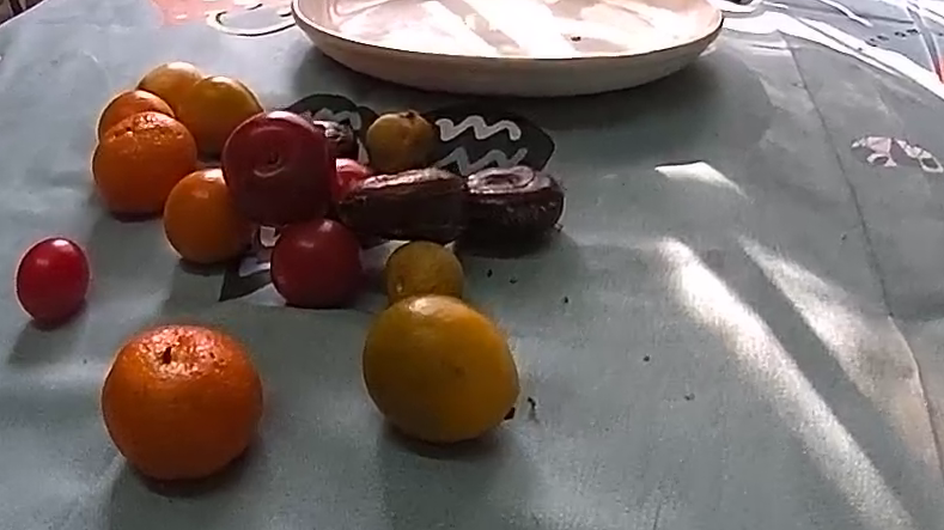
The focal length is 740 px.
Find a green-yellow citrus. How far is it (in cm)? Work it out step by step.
Pixel: (440, 367)
Opposite edges: (415, 297), (463, 441)
Span in pixels = √((463 - 415)² + (441 - 297)²) = 152 px
Physical span ≈ 3.9 cm
Depth = focal length · physical span / span in pixels = 740 · 3.9 / 152 = 19.0 cm
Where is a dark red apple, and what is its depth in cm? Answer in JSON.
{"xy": [275, 166], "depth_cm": 22.8}
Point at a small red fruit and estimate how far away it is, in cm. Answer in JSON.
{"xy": [52, 280], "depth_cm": 23.5}
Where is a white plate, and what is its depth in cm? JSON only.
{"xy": [509, 66], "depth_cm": 30.9}
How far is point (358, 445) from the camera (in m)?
0.20
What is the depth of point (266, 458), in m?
0.20
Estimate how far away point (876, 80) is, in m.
0.36
